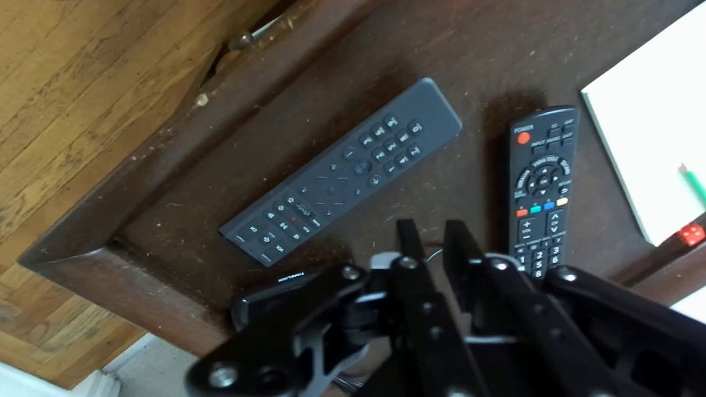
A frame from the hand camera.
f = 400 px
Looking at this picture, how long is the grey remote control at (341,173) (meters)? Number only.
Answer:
0.169
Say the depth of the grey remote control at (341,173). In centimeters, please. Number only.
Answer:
26.0
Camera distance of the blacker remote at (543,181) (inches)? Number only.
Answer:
11.3
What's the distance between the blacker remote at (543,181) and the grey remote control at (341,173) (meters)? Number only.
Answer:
0.145
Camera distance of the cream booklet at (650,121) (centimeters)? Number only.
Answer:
30.1
